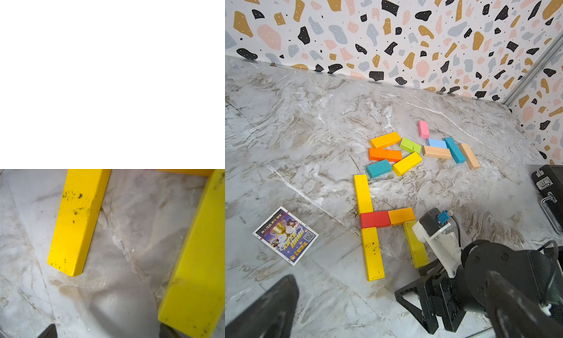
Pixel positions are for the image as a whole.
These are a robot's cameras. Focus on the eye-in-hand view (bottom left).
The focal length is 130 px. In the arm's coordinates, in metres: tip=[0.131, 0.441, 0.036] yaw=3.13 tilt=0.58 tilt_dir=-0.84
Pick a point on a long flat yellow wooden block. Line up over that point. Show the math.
Long flat yellow wooden block: pixel (223, 253)
Spot straight below the gripper: (117, 319)
Offset right in the image ≈ 0.065 m
Offset up in the image ≈ 0.054 m
Image right, in the arm's axes = (cos(yaw), sin(yaw)) = (cos(3.13), sin(3.13)) = (-1.000, 0.012)
Image up, in the arm's axes = (-sin(yaw), cos(yaw)) = (-0.012, -1.000)
Move = offset right · image right + offset up · image up = 0.065 · (-1.000, 0.012) + 0.054 · (-0.012, -1.000) = (-0.066, -0.053) m
Target = tip + move = (0.131, 0.441) + (-0.066, -0.053) = (0.065, 0.388) m
Distance to move = √((-0.066)² + (-0.053)²) = 0.085 m
Lined up to begin with (within 0.02 m)? 0.085 ≥ 0.02, so no
